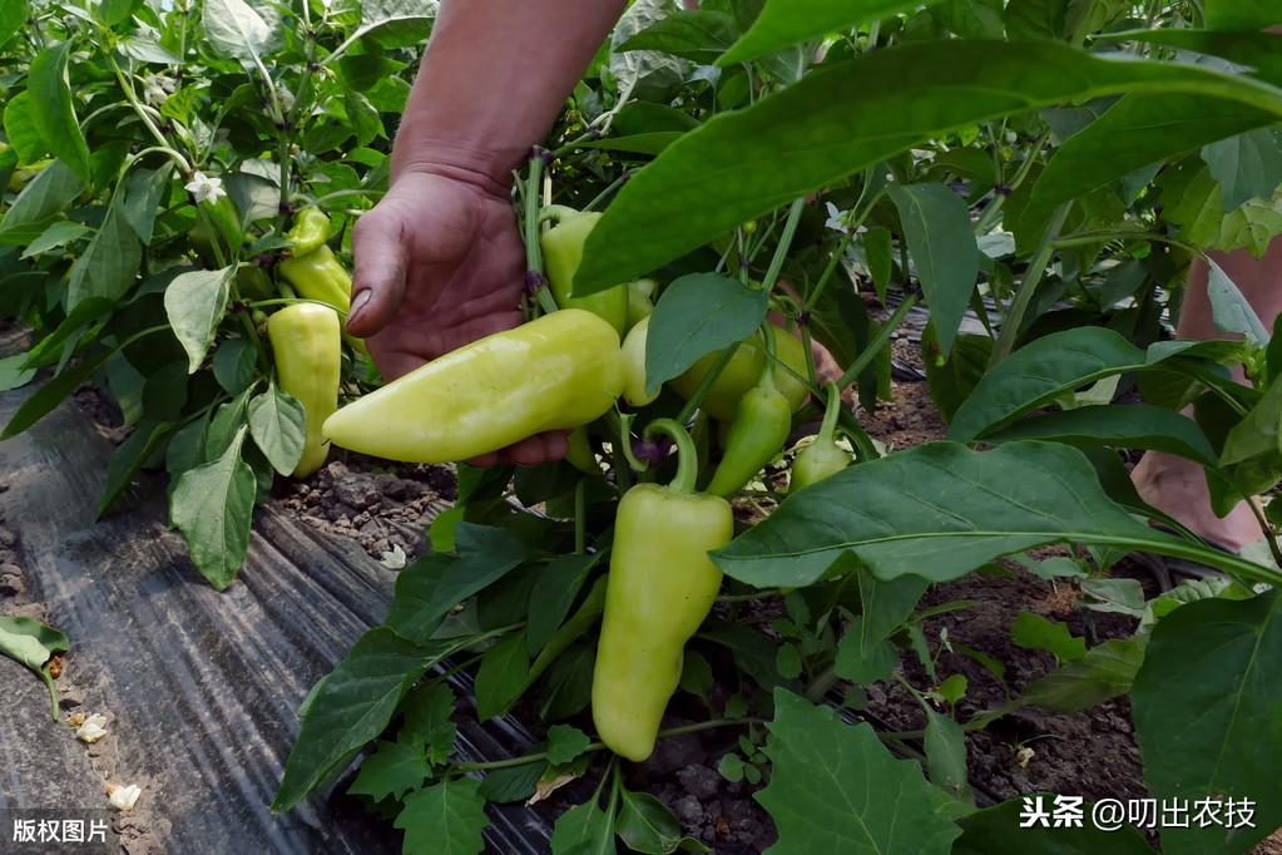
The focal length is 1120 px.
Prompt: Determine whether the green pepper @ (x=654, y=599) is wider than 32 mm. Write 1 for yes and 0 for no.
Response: 1

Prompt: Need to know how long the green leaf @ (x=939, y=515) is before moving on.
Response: 17.8 cm.

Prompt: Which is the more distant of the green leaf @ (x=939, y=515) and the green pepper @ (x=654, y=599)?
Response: The green pepper.

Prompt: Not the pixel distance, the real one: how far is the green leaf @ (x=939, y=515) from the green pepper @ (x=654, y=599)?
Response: 16.6 cm.

